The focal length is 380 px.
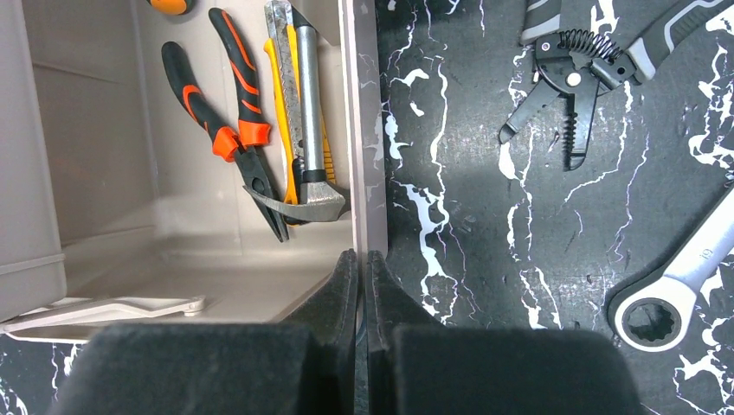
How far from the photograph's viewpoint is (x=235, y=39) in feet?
0.812

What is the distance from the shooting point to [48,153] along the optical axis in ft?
0.667

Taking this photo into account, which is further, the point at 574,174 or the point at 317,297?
the point at 574,174

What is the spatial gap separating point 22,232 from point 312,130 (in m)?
0.152

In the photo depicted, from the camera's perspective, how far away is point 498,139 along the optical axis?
22.9 centimetres

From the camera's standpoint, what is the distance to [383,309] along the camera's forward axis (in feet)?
0.288

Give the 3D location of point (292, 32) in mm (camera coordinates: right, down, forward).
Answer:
(-47, -114, 237)

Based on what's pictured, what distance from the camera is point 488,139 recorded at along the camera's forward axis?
0.231m

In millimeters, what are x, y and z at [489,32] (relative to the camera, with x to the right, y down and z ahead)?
(73, -108, 225)

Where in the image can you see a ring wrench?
(684, 277)

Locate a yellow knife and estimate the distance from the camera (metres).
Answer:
(298,113), 0.244 metres

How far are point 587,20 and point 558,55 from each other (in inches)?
1.03

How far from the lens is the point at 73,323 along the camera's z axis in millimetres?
184

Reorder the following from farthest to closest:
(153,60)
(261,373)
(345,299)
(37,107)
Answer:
(153,60)
(37,107)
(345,299)
(261,373)

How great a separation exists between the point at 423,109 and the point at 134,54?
208mm

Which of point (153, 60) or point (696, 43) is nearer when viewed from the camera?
point (696, 43)

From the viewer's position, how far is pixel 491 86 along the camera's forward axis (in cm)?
22.7

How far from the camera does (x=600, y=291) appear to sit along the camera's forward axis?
221mm

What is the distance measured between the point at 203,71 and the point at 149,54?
43 millimetres
